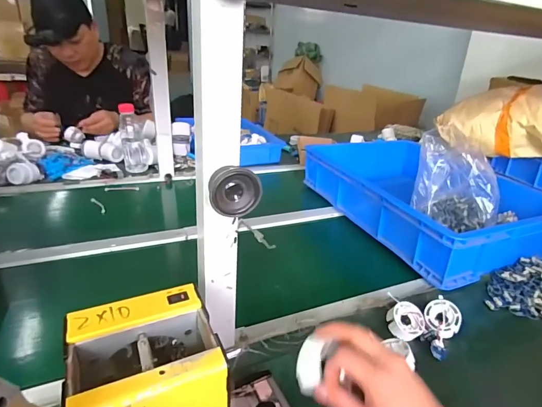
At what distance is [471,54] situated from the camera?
83.26 inches

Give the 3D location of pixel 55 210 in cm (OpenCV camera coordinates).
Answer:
(-57.3, 1.9, 102.3)

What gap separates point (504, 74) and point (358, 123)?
948 mm

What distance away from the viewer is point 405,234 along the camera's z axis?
71.3cm

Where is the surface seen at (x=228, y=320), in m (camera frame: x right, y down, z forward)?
(-0.056, 0.157, 0.492)

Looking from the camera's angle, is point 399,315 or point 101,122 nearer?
point 399,315

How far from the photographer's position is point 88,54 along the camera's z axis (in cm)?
137.0

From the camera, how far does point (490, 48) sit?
1.83m

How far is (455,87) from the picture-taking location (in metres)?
2.42

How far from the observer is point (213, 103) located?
0.36m

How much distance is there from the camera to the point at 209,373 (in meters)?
0.32

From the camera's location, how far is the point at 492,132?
3.672 feet

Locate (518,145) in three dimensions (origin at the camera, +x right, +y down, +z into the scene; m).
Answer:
(0.803, -0.187, 1.094)

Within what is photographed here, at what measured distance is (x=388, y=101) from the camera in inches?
90.87

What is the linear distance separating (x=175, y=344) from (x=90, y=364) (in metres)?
0.09

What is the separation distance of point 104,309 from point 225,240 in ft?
0.46

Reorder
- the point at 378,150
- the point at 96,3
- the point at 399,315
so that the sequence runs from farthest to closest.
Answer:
1. the point at 96,3
2. the point at 378,150
3. the point at 399,315

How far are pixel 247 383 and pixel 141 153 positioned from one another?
0.83 m

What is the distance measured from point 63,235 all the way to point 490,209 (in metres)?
1.06

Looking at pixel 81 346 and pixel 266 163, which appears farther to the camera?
pixel 266 163

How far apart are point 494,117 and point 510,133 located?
0.232 ft

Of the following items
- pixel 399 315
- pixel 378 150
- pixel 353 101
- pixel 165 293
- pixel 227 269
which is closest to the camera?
pixel 165 293
